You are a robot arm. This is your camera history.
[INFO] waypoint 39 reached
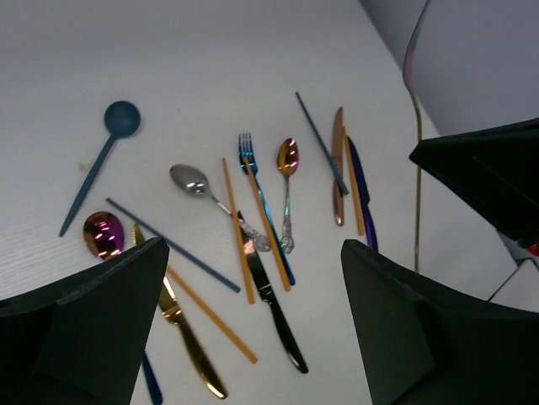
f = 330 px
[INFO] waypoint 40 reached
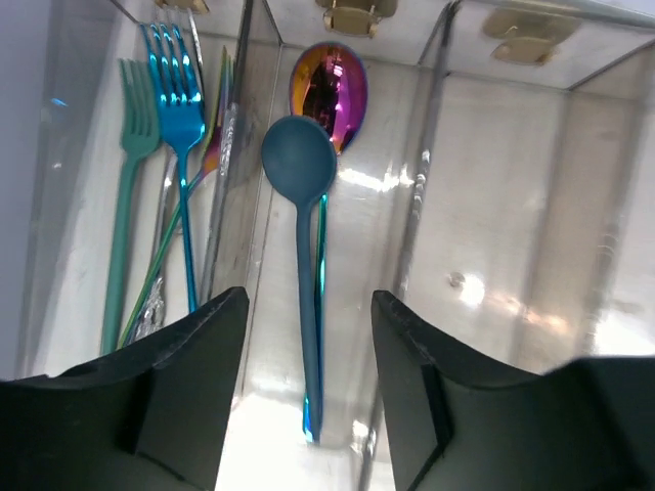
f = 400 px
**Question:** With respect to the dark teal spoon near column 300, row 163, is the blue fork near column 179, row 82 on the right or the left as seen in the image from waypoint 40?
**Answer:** left

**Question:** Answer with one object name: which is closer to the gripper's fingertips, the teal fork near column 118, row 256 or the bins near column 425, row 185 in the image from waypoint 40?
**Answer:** bins

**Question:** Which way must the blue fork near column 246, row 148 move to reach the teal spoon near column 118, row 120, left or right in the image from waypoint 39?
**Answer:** left

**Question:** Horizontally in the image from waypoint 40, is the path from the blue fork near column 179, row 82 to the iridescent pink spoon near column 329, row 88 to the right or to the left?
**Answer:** right

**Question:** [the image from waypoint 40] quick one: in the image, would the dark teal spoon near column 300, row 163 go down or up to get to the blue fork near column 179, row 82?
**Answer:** up

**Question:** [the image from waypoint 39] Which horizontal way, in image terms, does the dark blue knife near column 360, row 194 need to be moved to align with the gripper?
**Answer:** left

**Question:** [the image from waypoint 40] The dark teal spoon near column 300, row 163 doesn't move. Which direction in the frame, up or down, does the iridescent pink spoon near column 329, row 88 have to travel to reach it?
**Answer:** down

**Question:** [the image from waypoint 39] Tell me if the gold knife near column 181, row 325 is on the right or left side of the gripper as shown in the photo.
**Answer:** left

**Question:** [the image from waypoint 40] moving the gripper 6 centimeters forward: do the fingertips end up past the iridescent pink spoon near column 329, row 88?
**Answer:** no

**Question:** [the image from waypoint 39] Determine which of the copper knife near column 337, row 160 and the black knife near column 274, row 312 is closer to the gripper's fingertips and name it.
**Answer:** black knife

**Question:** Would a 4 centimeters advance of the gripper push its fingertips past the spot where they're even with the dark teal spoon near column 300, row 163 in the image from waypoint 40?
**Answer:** no

